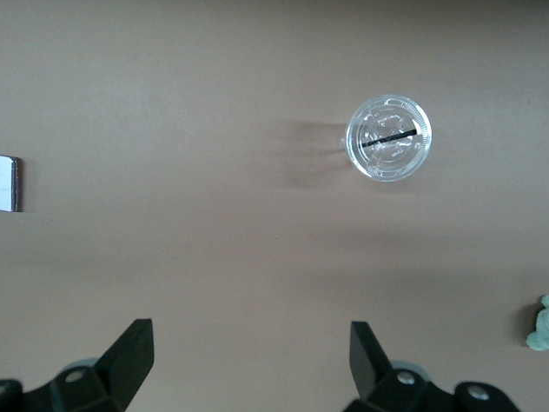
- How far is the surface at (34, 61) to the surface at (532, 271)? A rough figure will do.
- Roughly 861 mm in a straight line.
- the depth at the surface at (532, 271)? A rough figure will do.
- I'd estimate 551 mm.
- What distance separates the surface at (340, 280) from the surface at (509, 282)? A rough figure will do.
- The distance is about 284 mm.
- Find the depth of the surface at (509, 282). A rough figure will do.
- The camera is 554 mm from the surface at (509, 282).
